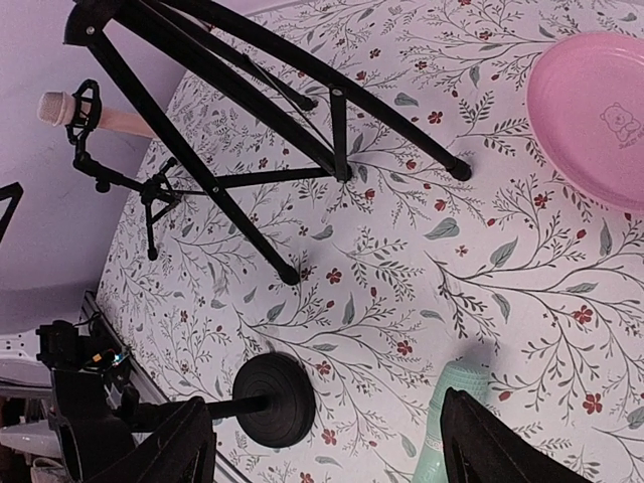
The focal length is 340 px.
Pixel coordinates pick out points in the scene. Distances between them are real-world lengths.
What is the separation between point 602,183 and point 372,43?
0.33 meters

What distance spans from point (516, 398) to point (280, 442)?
0.785 feet

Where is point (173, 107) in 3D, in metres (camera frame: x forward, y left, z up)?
(0.665, 0.328, 0.290)

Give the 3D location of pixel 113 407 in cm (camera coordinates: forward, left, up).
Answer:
(53.2, 41.4, -33.1)

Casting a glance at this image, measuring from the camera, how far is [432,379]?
10.85 inches

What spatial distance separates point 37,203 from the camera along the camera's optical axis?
1.850 ft

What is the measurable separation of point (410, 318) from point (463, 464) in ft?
0.75

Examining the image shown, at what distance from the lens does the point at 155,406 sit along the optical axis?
0.759 feet

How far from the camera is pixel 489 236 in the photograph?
0.28 meters

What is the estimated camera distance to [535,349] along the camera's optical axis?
0.24 meters

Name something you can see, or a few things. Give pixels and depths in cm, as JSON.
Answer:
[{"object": "round pink dish", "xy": [594, 116], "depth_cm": 24.0}]

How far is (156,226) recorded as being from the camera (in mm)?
570

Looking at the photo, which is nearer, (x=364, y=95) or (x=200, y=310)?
(x=364, y=95)

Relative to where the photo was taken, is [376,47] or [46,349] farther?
[46,349]

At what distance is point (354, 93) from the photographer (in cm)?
21.5

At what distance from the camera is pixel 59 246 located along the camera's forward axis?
629mm

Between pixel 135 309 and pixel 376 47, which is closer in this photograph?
pixel 376 47

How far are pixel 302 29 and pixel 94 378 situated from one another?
0.56m
